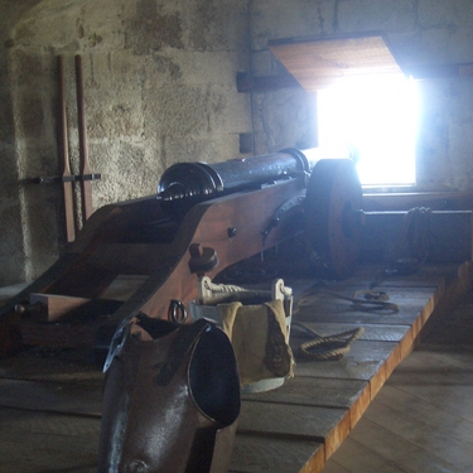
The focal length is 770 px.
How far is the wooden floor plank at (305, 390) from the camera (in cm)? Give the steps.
Endpoints: (243, 391), (357, 398)
Physical size ≈ 31.1 cm
Apparent size = √((357 − 243)² + (398 − 391)²) = 114 px
Depth = focal length × physical size / apparent size = 770 × 31.1 / 114 = 210.1 cm
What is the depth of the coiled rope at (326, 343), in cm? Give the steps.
Endpoints: (295, 324), (364, 329)
Physical size ≈ 22.5 cm
Apparent size = √((364 − 295)² + (329 − 324)²) = 69 px
Depth = focal length × physical size / apparent size = 770 × 22.5 / 69 = 251.1 cm
